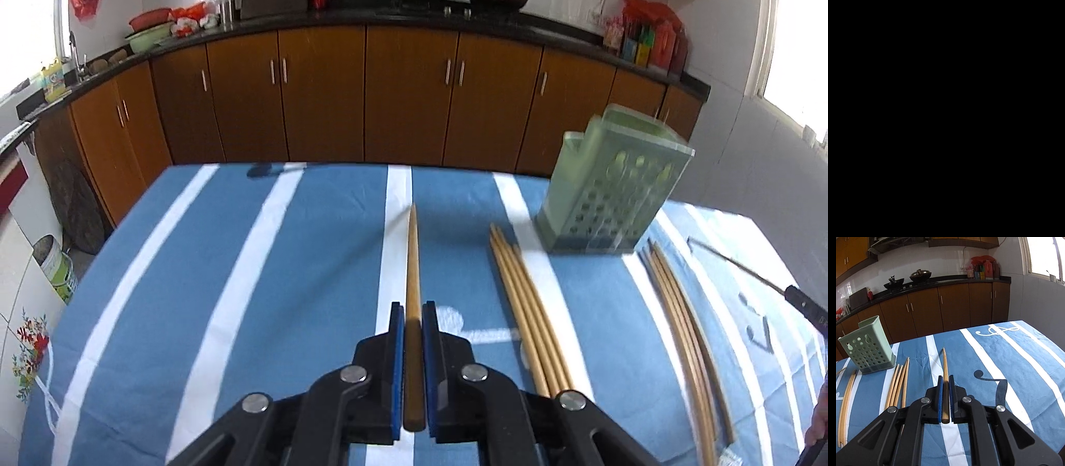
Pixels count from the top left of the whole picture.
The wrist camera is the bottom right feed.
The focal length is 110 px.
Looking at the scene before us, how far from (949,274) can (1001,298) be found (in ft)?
3.170

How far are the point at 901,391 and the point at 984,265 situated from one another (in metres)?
1.918

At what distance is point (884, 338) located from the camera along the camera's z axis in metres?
0.248

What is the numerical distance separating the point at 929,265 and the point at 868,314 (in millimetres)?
1229

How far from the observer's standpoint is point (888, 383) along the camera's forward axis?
0.235 meters

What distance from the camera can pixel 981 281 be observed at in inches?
48.19

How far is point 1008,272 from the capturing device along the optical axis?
121.6cm

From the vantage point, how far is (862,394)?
0.666 feet

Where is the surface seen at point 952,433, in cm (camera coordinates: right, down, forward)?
(0.5, 13.6, 14.4)

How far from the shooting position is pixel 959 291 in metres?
1.254

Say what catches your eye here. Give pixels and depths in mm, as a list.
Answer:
- green holder (868, 350): 223 mm

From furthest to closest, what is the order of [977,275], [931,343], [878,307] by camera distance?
[977,275], [878,307], [931,343]

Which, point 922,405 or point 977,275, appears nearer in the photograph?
point 922,405

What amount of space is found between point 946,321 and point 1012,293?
1.181 metres

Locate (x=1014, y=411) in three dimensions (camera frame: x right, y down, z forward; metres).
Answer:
(0.121, 0.113, 0.157)

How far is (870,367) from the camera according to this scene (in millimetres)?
255

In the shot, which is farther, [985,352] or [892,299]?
[892,299]

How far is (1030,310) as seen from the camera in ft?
3.696
